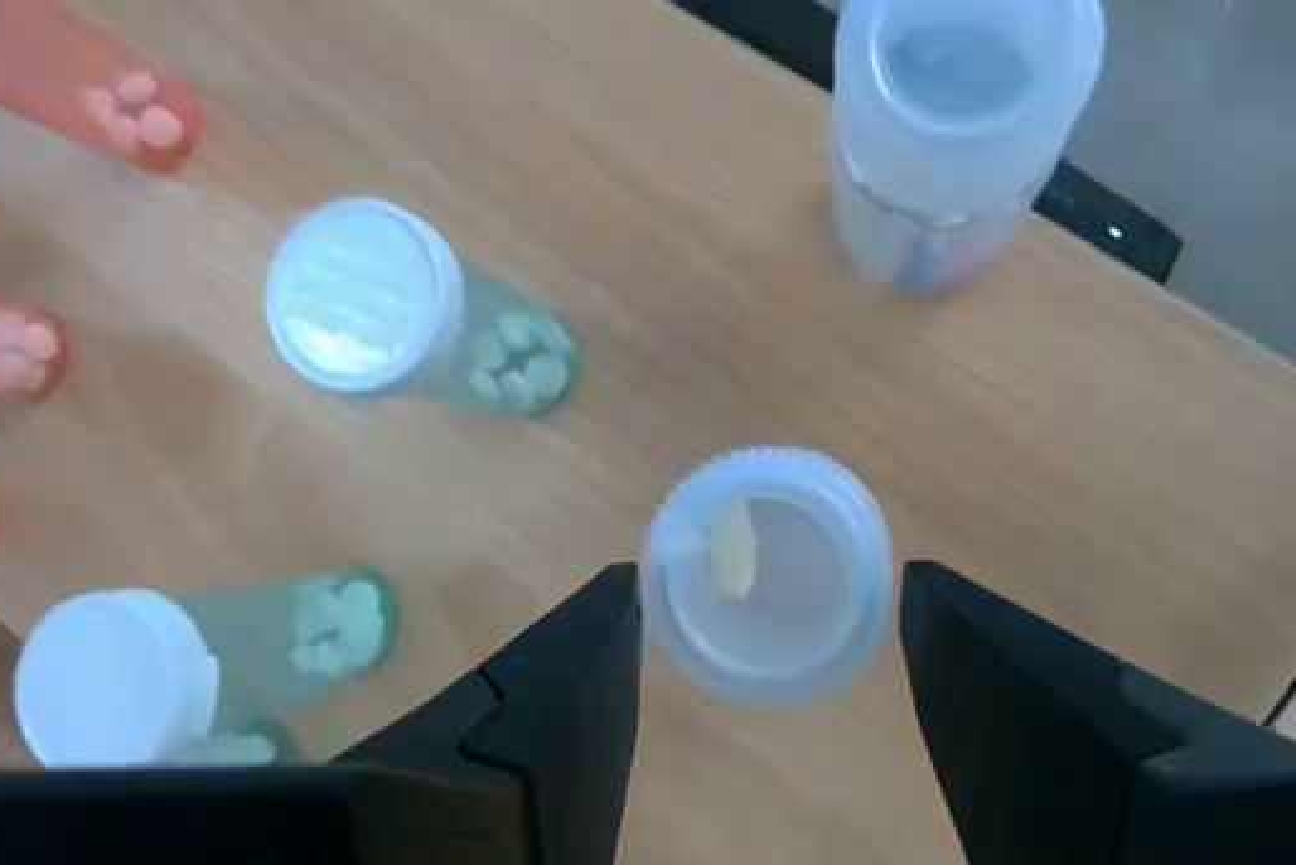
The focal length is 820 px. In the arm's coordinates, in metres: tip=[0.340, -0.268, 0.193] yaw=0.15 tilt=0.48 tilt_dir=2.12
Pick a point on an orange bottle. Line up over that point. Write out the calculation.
Orange bottle: pixel (3, 49)
Spot straight below the gripper: (792, 588)
Gap right in the picture: about -0.136 m
Gap up in the picture: about 0.090 m
Picture right, in the arm's axes = (cos(yaw), sin(yaw)) = (cos(0.15), sin(0.15)) = (0.989, 0.149)
Picture up, in the arm's axes = (-sin(yaw), cos(yaw)) = (-0.149, 0.989)
Move = gap right * picture right + gap up * picture up = -0.136 * (0.989, 0.149) + 0.090 * (-0.149, 0.989) = (-0.148, 0.069) m
Goal = tip + move = (0.340, -0.268) + (-0.148, 0.069) = (0.192, -0.199) m
Length of the move = sqrt((-0.148)^2 + 0.069^2) = 0.163 m
Lined up to begin with (within 0.02 m)? 0.163 >= 0.02, so no
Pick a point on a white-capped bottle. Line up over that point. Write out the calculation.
White-capped bottle: pixel (969, 74)
Spot straight below the gripper: (792, 588)
Gap right in the picture: about 0.024 m
Gap up in the picture: about 0.063 m
Picture right, in the arm's axes = (cos(yaw), sin(yaw)) = (cos(0.15), sin(0.15)) = (0.989, 0.149)
Picture up, in the arm's axes = (-sin(yaw), cos(yaw)) = (-0.149, 0.989)
Move = gap right * picture right + gap up * picture up = 0.024 * (0.989, 0.149) + 0.063 * (-0.149, 0.989) = (0.014, 0.066) m
Goal = tip + move = (0.340, -0.268) + (0.014, 0.066) = (0.354, -0.202) m
Length of the move = sqrt(0.014^2 + 0.066^2) = 0.067 m
Lined up to begin with (within 0.02 m)? 0.067 >= 0.02, so no
